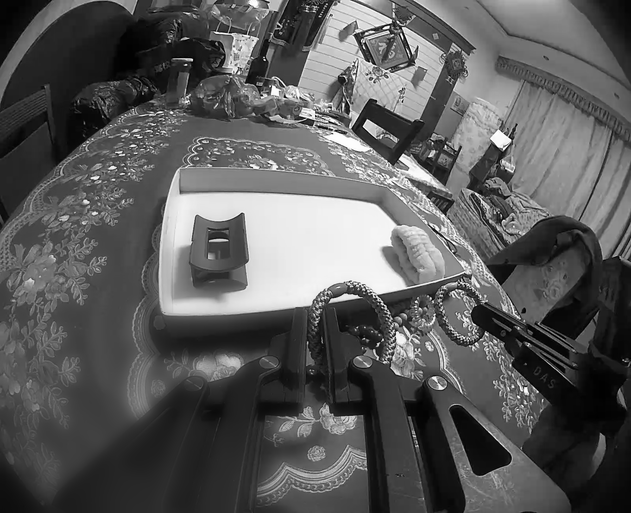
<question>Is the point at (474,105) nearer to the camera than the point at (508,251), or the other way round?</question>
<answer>Going with the point at (508,251).</answer>
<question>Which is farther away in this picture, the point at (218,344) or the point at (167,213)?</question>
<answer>The point at (167,213) is the more distant one.</answer>
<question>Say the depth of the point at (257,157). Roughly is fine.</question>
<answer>Estimated at 42 centimetres.</answer>
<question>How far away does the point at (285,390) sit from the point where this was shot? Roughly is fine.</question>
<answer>Somewhere near 7 centimetres.</answer>
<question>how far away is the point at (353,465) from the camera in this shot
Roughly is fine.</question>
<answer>Maybe 12 centimetres.</answer>
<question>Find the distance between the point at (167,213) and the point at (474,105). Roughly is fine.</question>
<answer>Straight line: 403 centimetres.</answer>
